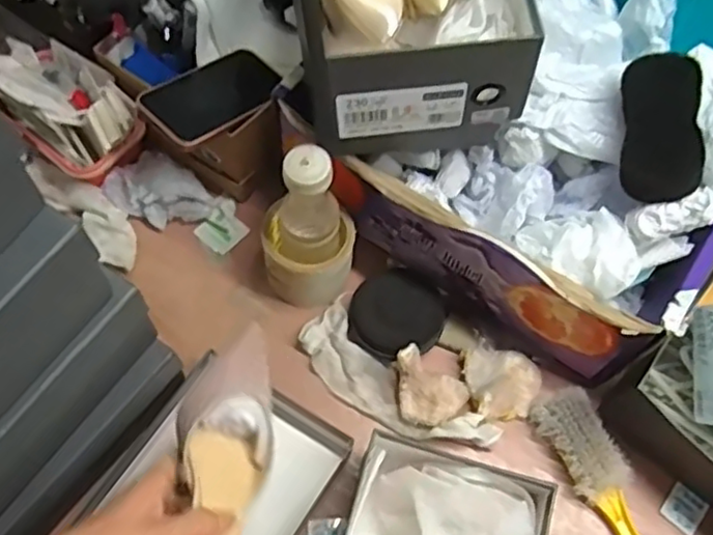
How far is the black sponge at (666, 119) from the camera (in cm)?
56.1
